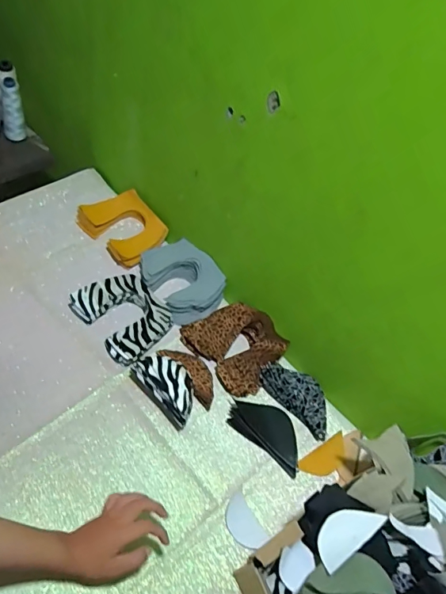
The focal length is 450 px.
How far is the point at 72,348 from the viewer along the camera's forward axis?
70.9cm

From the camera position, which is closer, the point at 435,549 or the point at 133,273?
the point at 435,549

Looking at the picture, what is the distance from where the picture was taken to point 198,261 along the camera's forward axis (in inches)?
33.77

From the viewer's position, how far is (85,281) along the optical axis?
2.595ft

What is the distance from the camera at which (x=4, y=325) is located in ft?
2.294

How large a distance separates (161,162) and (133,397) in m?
0.429

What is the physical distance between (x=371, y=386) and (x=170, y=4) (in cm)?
62.2

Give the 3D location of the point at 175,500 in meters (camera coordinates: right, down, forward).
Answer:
(-0.068, 0.296, 0.603)

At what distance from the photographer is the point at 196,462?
2.134 feet

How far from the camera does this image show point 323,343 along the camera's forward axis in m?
0.793

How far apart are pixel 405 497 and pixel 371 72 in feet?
1.691

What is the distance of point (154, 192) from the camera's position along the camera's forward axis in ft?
2.912

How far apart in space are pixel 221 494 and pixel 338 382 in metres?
0.286

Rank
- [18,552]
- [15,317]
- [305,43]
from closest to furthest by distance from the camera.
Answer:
[18,552], [305,43], [15,317]

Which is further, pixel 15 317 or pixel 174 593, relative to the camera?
pixel 15 317

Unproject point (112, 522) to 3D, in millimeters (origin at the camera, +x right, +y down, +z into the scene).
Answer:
(-129, 266, 475)

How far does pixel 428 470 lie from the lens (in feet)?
2.055

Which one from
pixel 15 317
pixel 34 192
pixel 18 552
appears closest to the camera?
pixel 18 552

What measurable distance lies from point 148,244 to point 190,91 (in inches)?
10.20

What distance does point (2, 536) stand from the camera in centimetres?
40.4

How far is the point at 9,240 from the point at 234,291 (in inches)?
16.64

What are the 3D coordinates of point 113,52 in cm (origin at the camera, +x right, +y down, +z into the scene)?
(-19.3, -40.0, 83.7)

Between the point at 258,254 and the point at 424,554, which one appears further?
the point at 258,254
